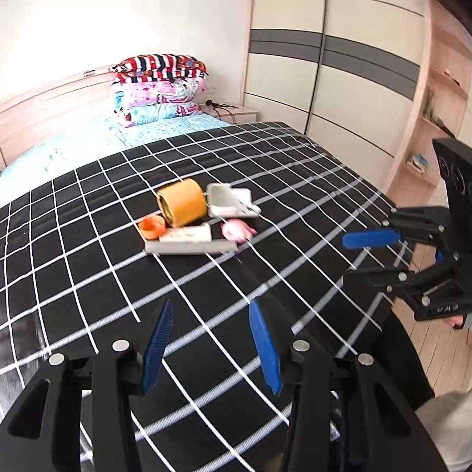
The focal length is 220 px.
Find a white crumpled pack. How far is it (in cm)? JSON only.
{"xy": [231, 199], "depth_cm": 28.7}
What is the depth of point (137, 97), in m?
1.124
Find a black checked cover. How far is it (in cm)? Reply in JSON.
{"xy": [68, 282], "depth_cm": 19.8}
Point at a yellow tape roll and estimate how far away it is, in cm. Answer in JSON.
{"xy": [182, 200], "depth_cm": 22.9}
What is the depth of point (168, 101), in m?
1.259
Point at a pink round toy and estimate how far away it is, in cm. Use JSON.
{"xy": [236, 230], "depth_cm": 23.2}
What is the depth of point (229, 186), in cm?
28.5
